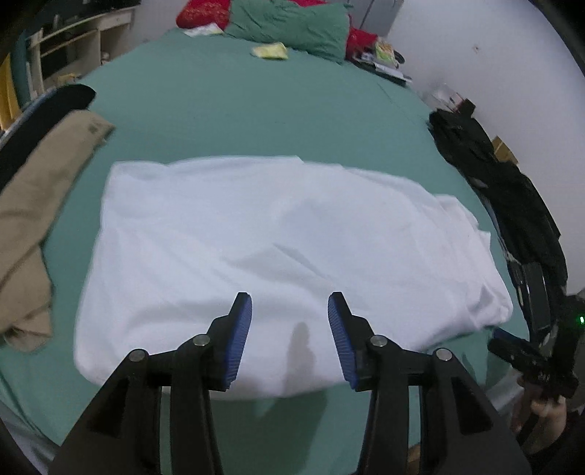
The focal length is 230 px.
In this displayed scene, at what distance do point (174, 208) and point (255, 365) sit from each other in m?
0.153

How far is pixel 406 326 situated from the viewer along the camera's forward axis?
166 millimetres

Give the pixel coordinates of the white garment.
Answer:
(285,249)

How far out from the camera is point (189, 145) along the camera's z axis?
0.255 metres

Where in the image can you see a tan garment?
[33,204]

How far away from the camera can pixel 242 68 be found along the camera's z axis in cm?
46.4

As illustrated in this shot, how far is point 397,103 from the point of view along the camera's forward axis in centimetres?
66.4

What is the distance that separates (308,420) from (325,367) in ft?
0.153

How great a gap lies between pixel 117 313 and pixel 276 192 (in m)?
0.183

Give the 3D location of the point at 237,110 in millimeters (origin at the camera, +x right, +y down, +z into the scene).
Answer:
(-87, -214, 327)

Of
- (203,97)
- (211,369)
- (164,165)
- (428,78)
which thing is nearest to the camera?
(211,369)

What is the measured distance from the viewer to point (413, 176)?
0.367m

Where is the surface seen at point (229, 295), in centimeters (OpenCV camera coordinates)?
(-4.5, 4.3, 16.1)

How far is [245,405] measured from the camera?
0.418 feet

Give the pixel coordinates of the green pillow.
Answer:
[292,22]

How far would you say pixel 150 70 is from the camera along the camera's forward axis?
0.377 metres

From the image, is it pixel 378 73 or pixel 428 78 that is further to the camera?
pixel 428 78

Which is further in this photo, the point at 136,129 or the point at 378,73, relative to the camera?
the point at 378,73

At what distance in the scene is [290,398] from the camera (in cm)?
13.8

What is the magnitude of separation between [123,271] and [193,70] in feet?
1.709

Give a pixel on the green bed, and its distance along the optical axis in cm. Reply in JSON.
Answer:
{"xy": [255, 102], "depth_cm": 35.9}
